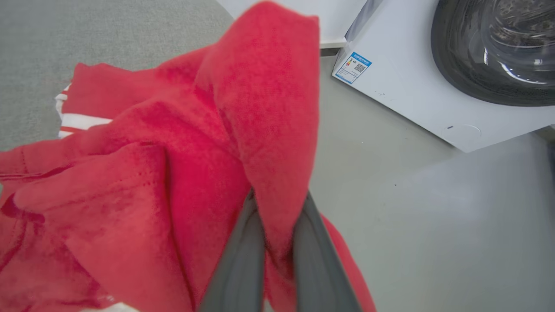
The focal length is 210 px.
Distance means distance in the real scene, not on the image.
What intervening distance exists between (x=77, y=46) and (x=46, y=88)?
5.0 cm

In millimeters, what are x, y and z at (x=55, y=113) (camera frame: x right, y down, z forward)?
(-166, -31, 151)

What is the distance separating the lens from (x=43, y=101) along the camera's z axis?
0.497 feet

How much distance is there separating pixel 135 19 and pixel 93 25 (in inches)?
1.55

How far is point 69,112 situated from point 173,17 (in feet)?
0.51

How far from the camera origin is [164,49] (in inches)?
8.18

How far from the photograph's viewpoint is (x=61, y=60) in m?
0.17

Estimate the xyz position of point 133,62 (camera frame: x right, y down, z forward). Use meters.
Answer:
(-0.130, -0.084, 0.189)

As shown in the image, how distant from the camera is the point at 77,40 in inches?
7.10

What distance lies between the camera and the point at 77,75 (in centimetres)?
16.4

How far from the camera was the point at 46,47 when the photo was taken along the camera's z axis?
6.64 inches

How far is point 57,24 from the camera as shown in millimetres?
182

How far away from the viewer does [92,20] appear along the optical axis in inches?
7.69

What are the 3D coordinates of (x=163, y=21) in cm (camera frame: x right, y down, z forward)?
(-12.3, -14.4, 22.4)

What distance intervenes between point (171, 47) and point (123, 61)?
47 mm

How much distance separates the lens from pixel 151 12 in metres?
0.23

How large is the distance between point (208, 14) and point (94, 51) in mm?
139
